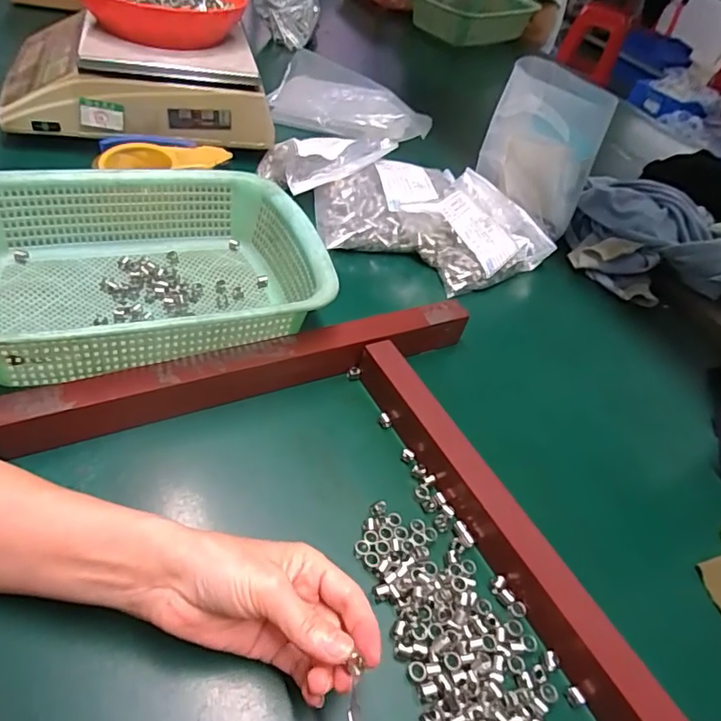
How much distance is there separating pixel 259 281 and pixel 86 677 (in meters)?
0.358

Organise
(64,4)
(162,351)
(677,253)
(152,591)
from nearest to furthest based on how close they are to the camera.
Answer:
(152,591) → (162,351) → (677,253) → (64,4)

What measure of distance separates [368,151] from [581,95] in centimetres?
24.2

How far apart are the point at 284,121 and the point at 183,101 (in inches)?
9.09

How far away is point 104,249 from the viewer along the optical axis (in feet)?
1.645

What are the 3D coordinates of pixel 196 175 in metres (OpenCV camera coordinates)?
(-0.164, -0.182, 0.514)

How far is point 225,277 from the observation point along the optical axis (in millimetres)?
518

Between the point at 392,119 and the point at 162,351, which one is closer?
the point at 162,351

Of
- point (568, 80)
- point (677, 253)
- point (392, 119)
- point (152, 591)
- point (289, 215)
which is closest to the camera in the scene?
point (152, 591)

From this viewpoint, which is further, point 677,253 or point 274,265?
point 677,253

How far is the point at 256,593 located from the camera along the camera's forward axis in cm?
24.7

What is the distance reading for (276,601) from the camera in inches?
9.71

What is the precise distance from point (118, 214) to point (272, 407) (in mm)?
253

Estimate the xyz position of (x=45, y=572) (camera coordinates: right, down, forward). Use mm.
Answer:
(-166, 111, 261)

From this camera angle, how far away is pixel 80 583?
26.1 cm

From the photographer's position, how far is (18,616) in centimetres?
27.5

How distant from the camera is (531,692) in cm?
30.6

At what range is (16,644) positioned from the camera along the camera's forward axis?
0.877ft

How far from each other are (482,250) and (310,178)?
22.7 centimetres

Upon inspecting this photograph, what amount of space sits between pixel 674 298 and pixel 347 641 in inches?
23.66

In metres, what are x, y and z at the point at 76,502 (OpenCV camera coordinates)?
(-0.157, 0.078, 0.275)

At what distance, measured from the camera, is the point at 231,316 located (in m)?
0.375

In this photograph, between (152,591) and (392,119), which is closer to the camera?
(152,591)
